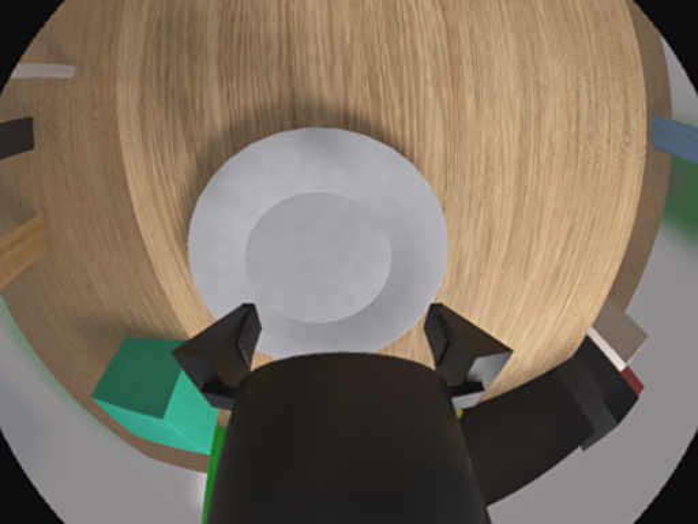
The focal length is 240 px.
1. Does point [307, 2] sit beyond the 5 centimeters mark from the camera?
Yes
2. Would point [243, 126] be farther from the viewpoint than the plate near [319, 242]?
No
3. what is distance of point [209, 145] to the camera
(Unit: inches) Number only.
6.0
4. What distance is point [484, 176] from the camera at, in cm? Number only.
19.1
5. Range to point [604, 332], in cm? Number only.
84.1
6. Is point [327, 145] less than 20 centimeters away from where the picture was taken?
Yes
